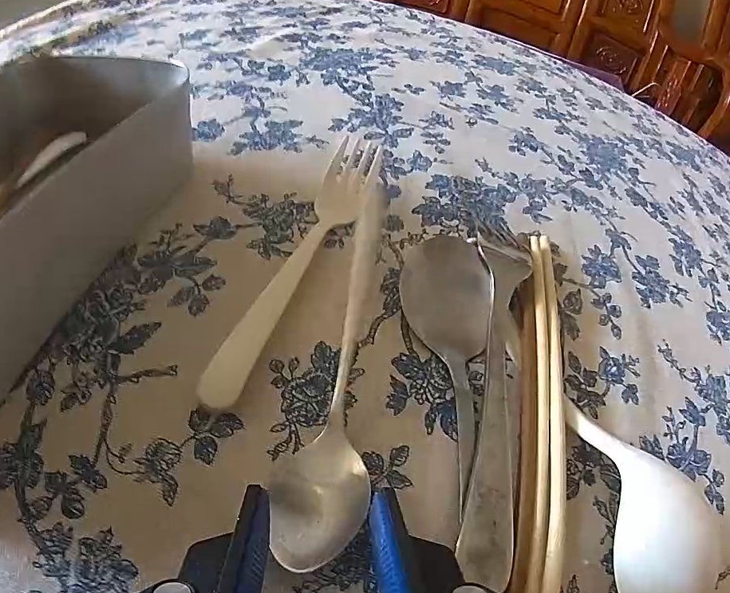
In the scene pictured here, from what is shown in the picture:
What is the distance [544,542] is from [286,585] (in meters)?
0.078

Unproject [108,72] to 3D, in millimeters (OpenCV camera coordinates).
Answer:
(-127, -123, 212)

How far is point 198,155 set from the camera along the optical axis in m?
0.243

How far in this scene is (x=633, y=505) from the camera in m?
0.125

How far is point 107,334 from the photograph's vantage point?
157 millimetres

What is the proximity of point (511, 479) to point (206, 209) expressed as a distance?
0.551ft

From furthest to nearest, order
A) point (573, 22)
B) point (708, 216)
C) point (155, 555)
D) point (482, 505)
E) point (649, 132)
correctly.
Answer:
point (573, 22), point (649, 132), point (708, 216), point (482, 505), point (155, 555)

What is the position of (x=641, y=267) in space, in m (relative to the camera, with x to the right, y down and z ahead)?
(0.161, -0.023, 0.257)

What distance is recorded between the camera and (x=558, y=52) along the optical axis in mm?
1068

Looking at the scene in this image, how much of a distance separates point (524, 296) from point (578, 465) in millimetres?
74

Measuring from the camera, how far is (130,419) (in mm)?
137

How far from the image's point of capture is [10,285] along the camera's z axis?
12.3cm

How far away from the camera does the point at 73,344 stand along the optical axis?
151 mm

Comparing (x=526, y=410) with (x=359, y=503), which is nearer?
(x=359, y=503)

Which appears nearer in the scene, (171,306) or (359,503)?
(359,503)

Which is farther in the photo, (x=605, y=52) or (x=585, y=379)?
(x=605, y=52)

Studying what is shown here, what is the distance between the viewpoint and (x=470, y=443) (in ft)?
0.505

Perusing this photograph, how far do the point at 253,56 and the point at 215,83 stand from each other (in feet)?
0.215

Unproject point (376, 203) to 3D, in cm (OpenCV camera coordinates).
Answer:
(0.6, -4.5, 23.7)

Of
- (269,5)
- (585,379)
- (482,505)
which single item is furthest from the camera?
(269,5)

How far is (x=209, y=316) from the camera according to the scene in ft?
0.559

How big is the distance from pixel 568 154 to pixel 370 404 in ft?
0.910

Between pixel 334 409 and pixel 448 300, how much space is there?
0.230 ft
